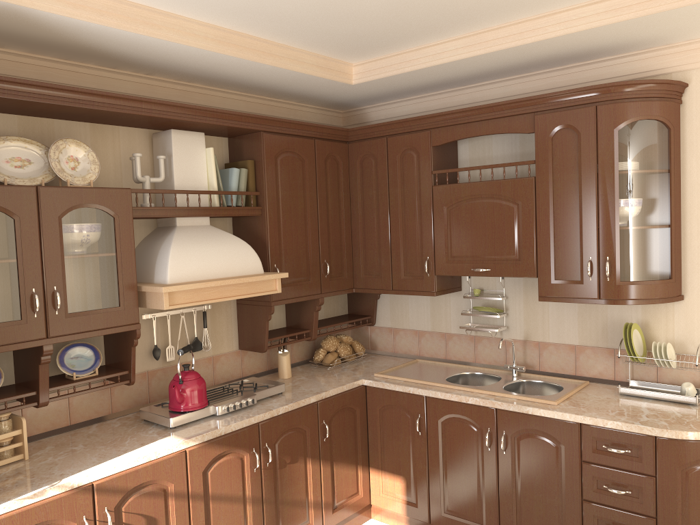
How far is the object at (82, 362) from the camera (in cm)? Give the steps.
Opposite edges: (56, 360), (101, 360)
Actual size ≈ 20.1 cm
Apparent size = 101 - 56 = 45 px
Focal length ≈ 610 px
Depth = focal length × actual size / apparent size = 610 × 20.1 / 45 = 272.5 cm
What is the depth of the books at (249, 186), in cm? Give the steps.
Opposite edges: (242, 160), (246, 206)
Actual size ≈ 25.5 cm
Apparent size = √((246 - 242)² + (206 - 160)²) = 46 px
Depth = focal length × actual size / apparent size = 610 × 25.5 / 46 = 338.2 cm
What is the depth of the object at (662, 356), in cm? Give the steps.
Opposite edges: (659, 341), (664, 367)
Actual size ≈ 12.2 cm
Apparent size = √((664 - 659)² + (367 - 341)²) = 26 px
Depth = focal length × actual size / apparent size = 610 × 12.2 / 26 = 286.2 cm
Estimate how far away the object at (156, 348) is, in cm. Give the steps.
Opposite edges: (155, 316), (155, 359)
Actual size ≈ 21.6 cm
Apparent size = 359 - 316 = 43 px
Depth = focal length × actual size / apparent size = 610 × 21.6 / 43 = 306.4 cm
